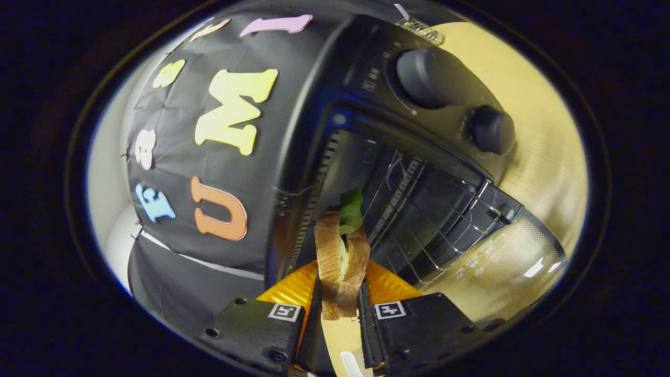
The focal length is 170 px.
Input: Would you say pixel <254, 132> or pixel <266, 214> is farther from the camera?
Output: The more distant is pixel <266, 214>.
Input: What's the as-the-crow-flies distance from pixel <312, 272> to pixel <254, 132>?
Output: About 0.50 m, straight-line.
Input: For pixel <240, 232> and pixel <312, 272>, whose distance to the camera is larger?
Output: Farther: pixel <240, 232>
